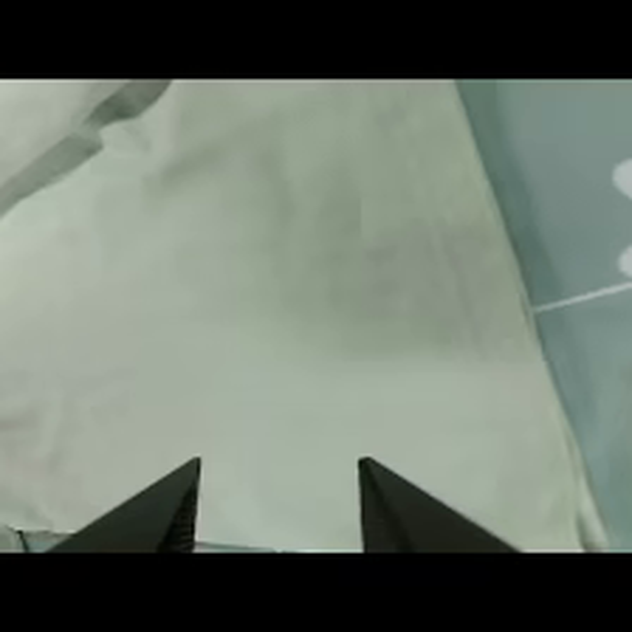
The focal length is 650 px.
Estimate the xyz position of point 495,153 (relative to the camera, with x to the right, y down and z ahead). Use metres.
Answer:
(0.061, -0.055, 0.179)

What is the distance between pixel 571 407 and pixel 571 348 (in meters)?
0.02

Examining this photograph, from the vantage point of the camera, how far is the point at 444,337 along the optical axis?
0.21 m

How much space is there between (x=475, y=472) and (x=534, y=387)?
3.9 centimetres

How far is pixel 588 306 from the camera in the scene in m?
0.18

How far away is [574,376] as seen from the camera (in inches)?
7.38

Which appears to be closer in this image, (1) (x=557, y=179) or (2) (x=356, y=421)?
(1) (x=557, y=179)

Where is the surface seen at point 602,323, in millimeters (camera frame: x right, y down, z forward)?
(90, -8, 177)

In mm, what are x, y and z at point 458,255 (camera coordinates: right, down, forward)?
(56, -29, 196)

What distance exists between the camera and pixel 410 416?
228 millimetres

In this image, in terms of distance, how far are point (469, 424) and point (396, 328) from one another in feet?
0.13

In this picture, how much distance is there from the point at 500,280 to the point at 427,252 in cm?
2.4

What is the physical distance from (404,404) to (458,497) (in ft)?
0.12

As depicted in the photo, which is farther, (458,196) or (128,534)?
(458,196)

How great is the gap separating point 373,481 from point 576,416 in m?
0.07

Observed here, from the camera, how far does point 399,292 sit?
213 millimetres

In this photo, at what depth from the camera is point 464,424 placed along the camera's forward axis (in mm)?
216

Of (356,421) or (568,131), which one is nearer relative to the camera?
(568,131)

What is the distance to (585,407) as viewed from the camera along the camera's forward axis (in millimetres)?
189

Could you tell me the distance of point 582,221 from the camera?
0.17m

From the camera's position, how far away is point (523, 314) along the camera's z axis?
0.19 metres
